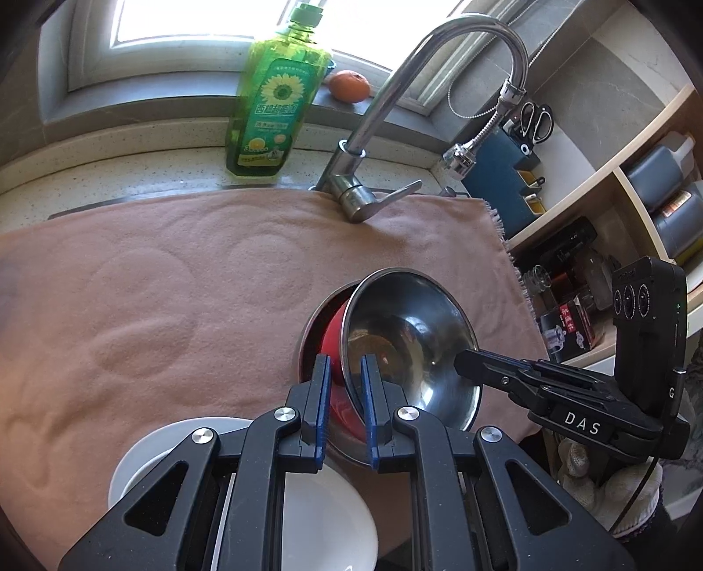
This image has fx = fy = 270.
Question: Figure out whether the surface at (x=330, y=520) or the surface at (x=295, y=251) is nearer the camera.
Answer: The surface at (x=330, y=520).

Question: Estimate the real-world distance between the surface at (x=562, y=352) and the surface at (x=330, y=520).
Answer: About 52.7 centimeters.

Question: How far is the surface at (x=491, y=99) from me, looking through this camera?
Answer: About 41.3 centimeters.

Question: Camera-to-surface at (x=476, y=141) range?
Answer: About 33.0 centimeters.

